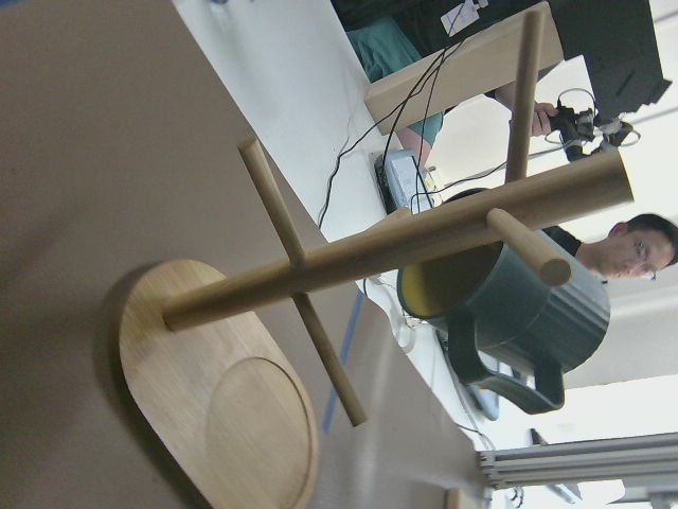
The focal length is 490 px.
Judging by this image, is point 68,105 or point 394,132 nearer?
point 68,105

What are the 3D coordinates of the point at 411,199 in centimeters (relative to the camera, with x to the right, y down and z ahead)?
(15.4, -12.3, 105.2)

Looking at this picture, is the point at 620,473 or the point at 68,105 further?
the point at 620,473

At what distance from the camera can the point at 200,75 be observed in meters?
0.47

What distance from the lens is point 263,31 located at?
825 mm

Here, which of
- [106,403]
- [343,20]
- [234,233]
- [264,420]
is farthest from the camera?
[343,20]

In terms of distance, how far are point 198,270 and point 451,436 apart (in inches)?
16.86

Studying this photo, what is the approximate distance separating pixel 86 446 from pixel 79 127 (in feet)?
0.69

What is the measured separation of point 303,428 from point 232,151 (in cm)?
26.5

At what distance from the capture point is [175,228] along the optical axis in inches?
14.87

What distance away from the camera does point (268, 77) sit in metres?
0.79

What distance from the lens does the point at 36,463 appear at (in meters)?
0.24

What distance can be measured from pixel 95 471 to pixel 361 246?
18.6 cm

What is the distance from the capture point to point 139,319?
1.031ft

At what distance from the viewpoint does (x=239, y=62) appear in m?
0.73

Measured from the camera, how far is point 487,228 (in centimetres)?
23.0

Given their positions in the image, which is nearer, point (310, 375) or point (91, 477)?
point (91, 477)

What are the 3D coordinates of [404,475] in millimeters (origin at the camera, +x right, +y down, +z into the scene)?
(67, 226, 510)

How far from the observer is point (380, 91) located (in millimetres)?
1053

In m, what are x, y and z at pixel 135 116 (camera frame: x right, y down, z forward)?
(-0.160, -0.110, 0.385)

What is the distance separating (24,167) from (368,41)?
114.8cm

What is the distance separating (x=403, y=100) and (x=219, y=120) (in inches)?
25.91

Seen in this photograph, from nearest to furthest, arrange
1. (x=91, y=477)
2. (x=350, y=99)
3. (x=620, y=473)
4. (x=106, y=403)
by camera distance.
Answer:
(x=91, y=477)
(x=106, y=403)
(x=620, y=473)
(x=350, y=99)
